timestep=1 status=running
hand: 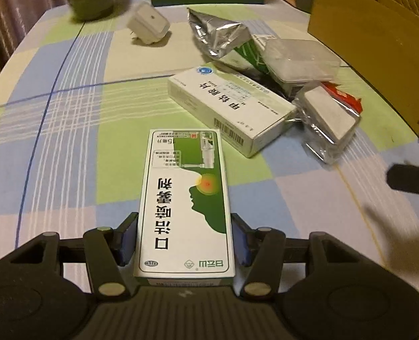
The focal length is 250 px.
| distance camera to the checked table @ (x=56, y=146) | 21.2 cm |
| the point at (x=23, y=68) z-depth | 29.4 cm |
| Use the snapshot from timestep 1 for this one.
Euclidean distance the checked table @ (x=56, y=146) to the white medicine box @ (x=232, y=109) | 17.4 cm |
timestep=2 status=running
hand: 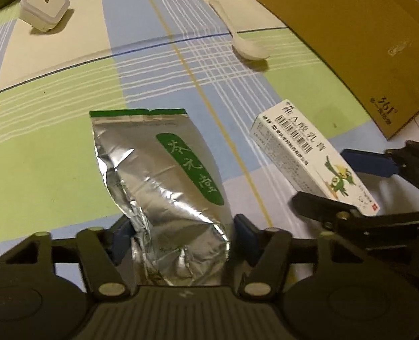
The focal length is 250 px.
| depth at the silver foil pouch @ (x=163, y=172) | 13.2 cm |
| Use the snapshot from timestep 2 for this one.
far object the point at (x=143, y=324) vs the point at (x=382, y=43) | The point at (x=382, y=43) |
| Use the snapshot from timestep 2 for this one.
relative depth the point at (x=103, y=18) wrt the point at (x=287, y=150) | 7.8 cm |
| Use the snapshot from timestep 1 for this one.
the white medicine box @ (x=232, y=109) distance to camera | 22.1 cm |
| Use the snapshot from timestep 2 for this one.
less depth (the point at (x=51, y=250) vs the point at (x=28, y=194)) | The point at (x=51, y=250) |
